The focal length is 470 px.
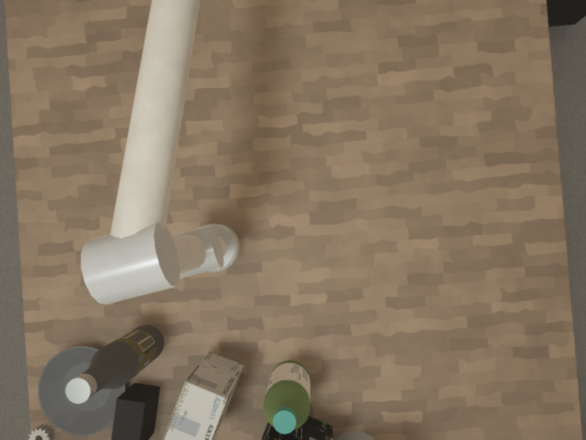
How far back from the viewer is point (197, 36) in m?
0.79

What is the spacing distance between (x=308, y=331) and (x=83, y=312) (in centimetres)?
37.9

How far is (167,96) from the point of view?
428 millimetres

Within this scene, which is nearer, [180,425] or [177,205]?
[180,425]

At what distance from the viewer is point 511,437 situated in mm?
759

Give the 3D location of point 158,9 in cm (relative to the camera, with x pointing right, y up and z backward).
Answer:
(-12.7, 19.9, -44.4)

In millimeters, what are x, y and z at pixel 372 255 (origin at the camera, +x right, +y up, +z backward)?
(130, -58, -772)

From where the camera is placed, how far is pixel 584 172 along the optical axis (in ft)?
4.80

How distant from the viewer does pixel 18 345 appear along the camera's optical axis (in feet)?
5.01

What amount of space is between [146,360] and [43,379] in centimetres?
20.8

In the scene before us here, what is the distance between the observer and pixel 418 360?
76.7 cm

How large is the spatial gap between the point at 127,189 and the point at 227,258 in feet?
1.15

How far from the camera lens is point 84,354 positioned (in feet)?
2.54

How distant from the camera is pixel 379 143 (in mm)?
775

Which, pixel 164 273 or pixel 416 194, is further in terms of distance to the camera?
pixel 416 194

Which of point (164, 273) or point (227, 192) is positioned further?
point (227, 192)

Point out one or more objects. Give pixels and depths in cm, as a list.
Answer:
- bottle [117, 363]: 62.4 cm
- plate [67, 412]: 77.9 cm
- box [135, 412]: 71.0 cm

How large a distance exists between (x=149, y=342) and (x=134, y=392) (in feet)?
0.30
